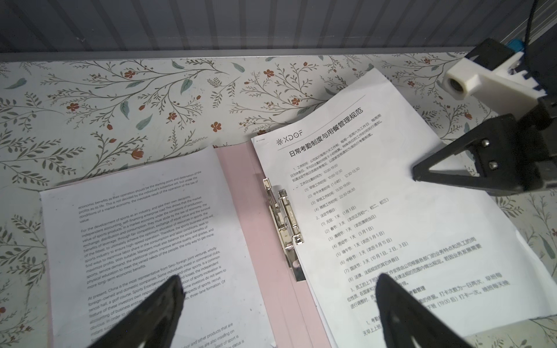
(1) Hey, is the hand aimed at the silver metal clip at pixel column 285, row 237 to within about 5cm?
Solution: no
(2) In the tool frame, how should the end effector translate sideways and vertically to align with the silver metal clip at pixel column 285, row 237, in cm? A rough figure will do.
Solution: 1cm right / 10cm down
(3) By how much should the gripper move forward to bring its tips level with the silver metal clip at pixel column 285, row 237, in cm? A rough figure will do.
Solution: 14cm
